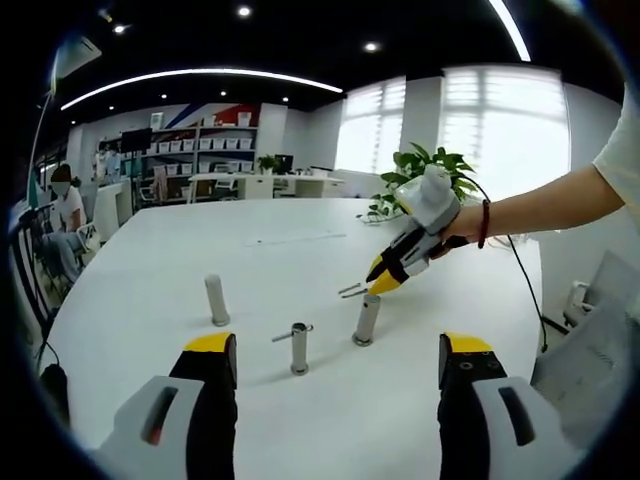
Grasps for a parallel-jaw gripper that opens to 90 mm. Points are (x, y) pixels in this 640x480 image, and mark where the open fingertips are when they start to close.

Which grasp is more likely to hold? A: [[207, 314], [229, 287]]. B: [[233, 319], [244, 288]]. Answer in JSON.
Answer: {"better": "A", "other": "misses"}

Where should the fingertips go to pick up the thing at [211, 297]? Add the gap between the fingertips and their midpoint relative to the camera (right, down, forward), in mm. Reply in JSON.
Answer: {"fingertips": [[200, 302], [232, 297]], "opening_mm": 42, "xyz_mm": [-143, 69, 222]}

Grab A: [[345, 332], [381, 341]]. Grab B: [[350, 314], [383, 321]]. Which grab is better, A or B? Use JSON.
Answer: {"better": "B", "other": "misses"}

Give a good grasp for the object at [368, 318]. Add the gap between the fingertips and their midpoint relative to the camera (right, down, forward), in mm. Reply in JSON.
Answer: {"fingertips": [[353, 311], [380, 327]], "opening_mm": 39, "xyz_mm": [38, 87, 231]}

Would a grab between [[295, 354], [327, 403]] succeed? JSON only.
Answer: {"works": false, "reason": "finger_hits_object"}

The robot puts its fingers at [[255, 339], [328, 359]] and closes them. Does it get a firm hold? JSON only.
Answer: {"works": true}

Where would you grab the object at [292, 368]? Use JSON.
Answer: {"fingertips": [[284, 330], [306, 372]]}

